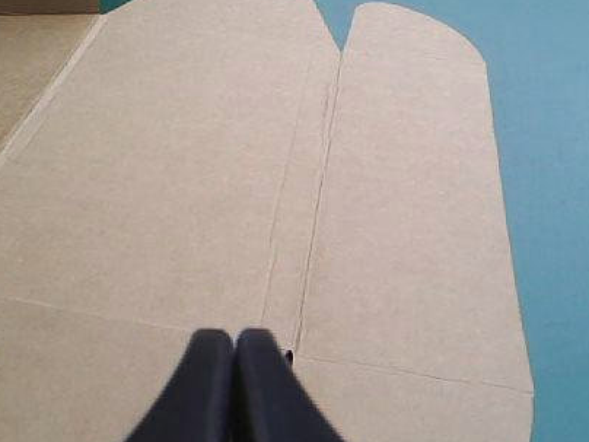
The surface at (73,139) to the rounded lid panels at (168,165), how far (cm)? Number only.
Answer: 6.2
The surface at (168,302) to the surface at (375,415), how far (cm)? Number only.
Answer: 10.5
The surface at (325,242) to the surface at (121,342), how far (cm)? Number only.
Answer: 11.9
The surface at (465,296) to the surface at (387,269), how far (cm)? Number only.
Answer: 3.8
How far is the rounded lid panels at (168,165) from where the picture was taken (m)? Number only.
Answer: 0.416
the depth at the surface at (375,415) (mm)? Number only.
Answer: 299
